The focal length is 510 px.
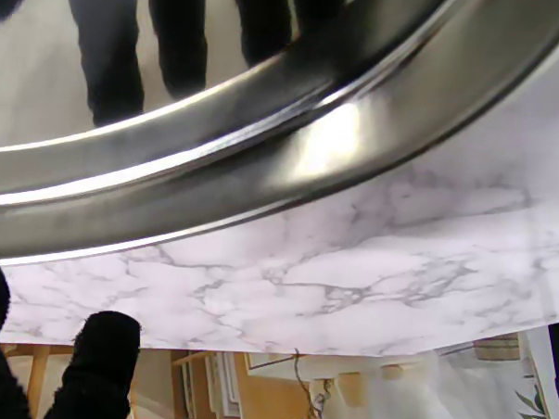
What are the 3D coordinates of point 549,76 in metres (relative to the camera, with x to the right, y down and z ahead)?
(0.053, -0.026, 0.124)

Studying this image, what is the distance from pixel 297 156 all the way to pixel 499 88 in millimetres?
40

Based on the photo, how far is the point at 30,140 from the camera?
0.13 m

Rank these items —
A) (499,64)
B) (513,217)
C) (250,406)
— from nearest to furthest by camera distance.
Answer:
1. (499,64)
2. (513,217)
3. (250,406)

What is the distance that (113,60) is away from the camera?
114mm

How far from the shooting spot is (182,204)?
13.3 centimetres

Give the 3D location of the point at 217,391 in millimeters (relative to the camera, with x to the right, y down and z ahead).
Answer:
(-87, 266, 721)

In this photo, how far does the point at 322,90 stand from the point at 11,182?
0.289ft

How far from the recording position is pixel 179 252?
20.7 cm

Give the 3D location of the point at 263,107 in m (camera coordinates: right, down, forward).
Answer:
(-0.004, -0.023, 0.123)

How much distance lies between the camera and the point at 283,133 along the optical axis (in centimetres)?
12.3

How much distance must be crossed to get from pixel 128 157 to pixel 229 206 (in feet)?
0.10

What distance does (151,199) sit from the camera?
0.443 ft

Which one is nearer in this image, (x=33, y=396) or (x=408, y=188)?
(x=408, y=188)

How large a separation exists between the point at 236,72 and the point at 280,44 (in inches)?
0.49

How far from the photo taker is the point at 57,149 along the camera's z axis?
0.13m

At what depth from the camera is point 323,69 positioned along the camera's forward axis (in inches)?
4.55

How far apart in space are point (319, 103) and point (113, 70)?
0.153 feet

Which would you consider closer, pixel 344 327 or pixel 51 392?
pixel 344 327

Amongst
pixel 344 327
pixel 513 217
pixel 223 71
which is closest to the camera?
pixel 223 71

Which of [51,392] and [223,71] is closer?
[223,71]

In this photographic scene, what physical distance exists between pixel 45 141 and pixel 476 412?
37.27 inches

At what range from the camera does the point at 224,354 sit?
0.76 metres
